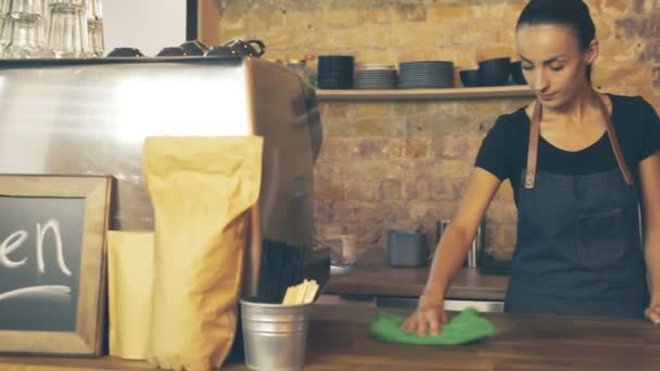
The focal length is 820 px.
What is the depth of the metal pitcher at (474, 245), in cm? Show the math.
Edges: (435, 240), (486, 240)
Physical size: about 20.7 cm
Size in the image = 486 - 435 = 51 px
Depth = focal length * physical size / size in the image = 820 * 20.7 / 51 = 332.8 cm
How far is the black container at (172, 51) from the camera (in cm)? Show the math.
Edges: (157, 54), (185, 53)
Physical size: about 4.5 cm
Size in the image = sqrt((185 - 157)^2 + (54 - 53)^2) = 28 px
Depth = focal length * physical size / size in the image = 820 * 4.5 / 28 = 131.8 cm
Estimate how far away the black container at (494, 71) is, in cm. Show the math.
Edges: (477, 71), (510, 71)
Physical size: about 13.2 cm
Size in the image = 510 - 477 = 33 px
Depth = focal length * physical size / size in the image = 820 * 13.2 / 33 = 328.0 cm
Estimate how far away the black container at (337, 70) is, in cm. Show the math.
Edges: (317, 72), (354, 72)
Physical size: about 15.6 cm
Size in the image = 354 - 317 = 37 px
Depth = focal length * physical size / size in the image = 820 * 15.6 / 37 = 345.7 cm
